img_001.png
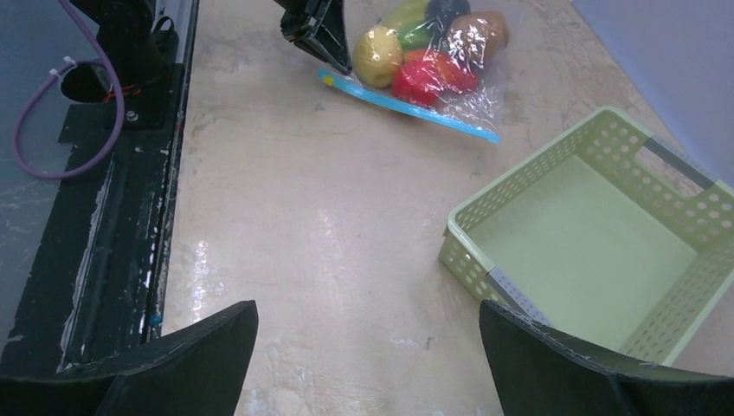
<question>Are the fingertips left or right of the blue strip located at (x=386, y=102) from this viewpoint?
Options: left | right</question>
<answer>left</answer>
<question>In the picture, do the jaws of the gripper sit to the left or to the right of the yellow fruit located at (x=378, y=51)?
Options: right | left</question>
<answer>left</answer>
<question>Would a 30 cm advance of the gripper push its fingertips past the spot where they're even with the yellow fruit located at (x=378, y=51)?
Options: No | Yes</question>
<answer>No</answer>
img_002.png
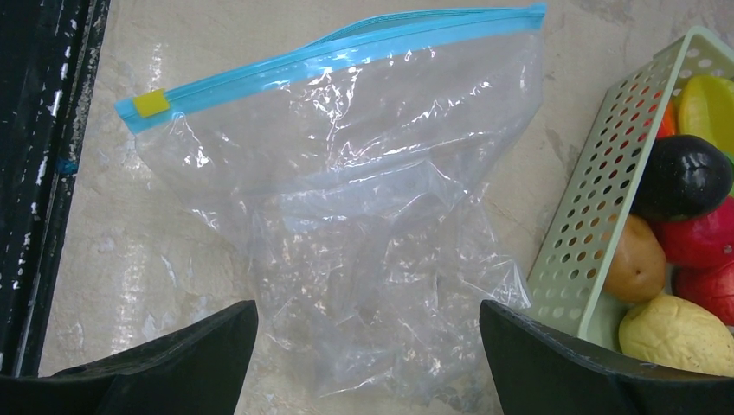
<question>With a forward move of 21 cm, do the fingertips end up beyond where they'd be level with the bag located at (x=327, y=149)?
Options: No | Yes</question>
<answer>Yes</answer>
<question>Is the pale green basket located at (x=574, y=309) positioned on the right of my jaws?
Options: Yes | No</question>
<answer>Yes</answer>
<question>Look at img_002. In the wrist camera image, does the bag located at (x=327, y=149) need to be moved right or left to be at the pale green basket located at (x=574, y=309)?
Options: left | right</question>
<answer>right</answer>
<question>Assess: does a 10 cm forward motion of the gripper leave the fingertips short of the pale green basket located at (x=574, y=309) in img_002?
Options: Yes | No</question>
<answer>No</answer>
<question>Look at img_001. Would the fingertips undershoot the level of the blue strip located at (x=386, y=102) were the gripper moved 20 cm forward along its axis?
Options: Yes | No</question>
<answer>Yes</answer>
